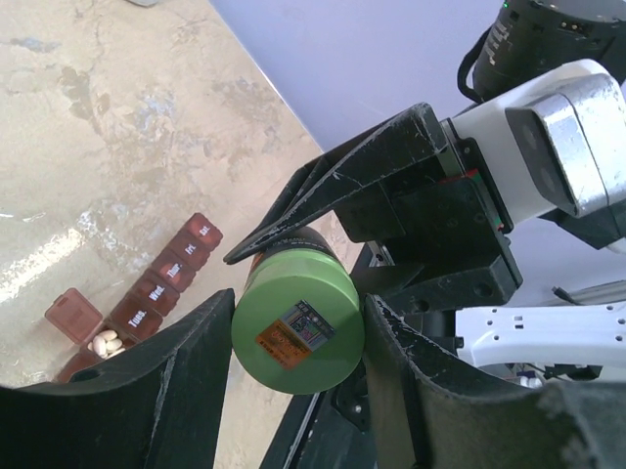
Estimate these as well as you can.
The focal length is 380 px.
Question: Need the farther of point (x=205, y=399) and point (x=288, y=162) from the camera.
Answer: point (x=288, y=162)

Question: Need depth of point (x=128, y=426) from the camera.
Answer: 2.5 inches

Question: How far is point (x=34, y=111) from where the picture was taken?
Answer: 13.4 inches

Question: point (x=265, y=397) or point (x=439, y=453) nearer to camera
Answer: point (x=439, y=453)

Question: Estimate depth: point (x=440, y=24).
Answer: 20.5 inches

